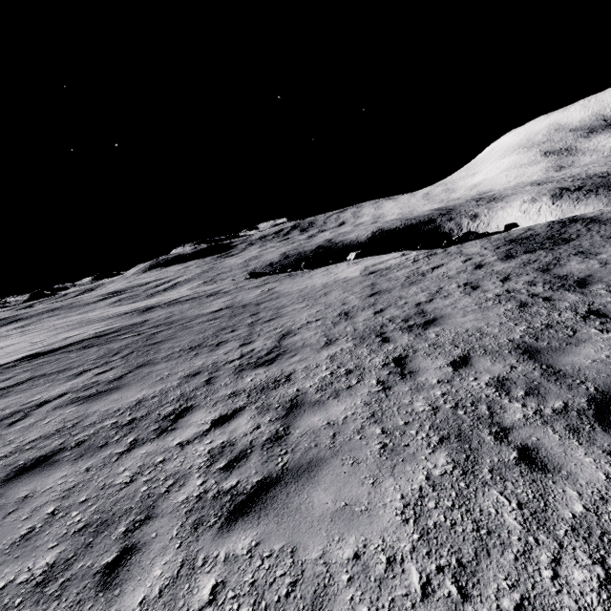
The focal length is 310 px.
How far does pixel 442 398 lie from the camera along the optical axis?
440cm

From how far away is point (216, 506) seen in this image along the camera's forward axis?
3.26m

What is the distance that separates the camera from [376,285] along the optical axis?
12891mm

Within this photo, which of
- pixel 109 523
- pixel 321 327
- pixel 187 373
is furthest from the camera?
pixel 321 327

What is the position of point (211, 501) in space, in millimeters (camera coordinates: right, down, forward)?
(-1029, 2147, 3344)

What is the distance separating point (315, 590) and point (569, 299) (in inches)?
316

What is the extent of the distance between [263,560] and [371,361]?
402 centimetres

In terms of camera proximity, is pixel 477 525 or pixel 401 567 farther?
pixel 477 525

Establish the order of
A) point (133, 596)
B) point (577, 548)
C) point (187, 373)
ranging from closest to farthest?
point (577, 548) < point (133, 596) < point (187, 373)

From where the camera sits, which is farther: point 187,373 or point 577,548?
point 187,373

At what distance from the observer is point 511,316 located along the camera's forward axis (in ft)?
22.8

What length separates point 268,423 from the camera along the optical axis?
4648 millimetres

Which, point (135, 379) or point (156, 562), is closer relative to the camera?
point (156, 562)

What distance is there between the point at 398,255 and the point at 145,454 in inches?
740

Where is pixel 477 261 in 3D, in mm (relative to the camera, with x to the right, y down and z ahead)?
(7209, -1857, 12781)

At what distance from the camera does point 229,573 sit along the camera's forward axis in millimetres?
2535

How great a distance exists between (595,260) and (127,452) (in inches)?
506

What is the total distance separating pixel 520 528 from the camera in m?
2.45

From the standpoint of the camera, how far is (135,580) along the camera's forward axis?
266 cm

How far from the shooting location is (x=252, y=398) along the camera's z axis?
5582 mm

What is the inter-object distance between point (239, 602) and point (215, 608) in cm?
18

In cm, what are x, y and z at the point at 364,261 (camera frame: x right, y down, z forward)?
(414, -313, 2153)

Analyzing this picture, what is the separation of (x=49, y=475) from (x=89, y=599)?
8.59 feet
